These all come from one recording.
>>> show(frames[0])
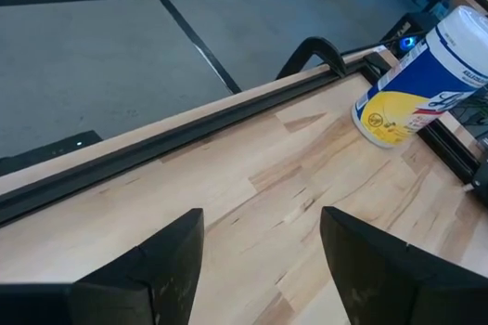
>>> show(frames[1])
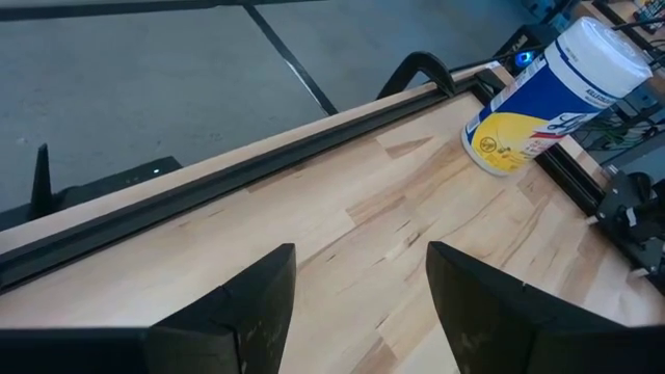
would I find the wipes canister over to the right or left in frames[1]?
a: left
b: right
b
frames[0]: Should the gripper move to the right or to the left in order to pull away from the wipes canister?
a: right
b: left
b
